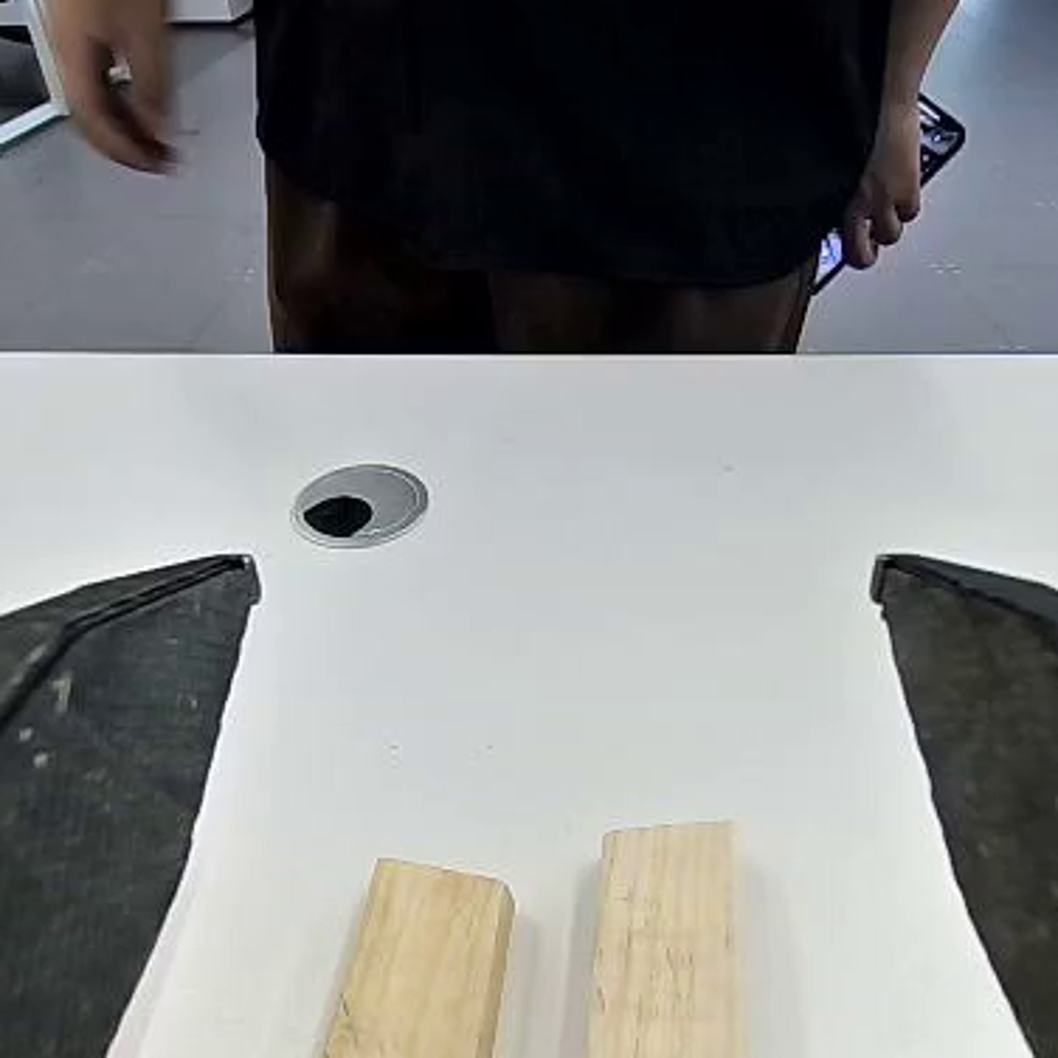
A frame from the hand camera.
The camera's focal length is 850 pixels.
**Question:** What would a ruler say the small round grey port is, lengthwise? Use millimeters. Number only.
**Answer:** 52

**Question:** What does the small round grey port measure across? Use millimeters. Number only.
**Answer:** 34

